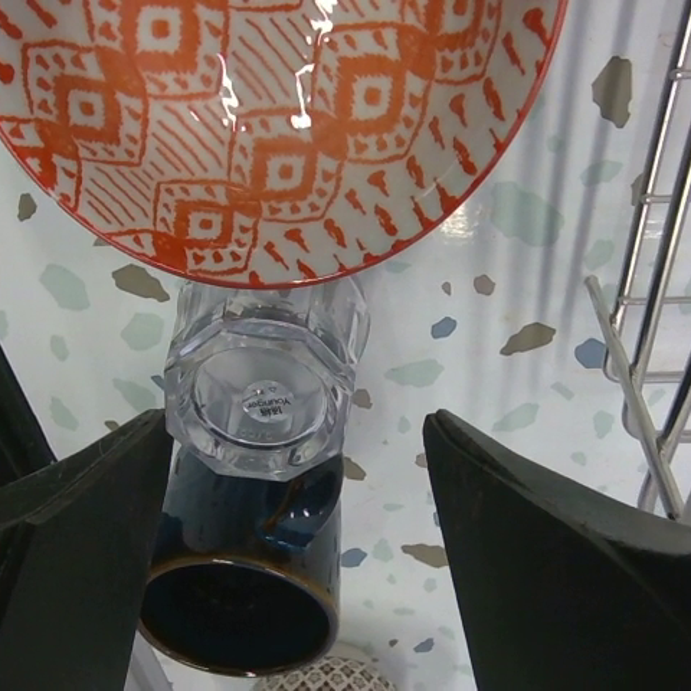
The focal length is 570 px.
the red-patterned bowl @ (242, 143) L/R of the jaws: left
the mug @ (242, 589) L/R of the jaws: left
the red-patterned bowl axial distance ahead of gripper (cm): 6
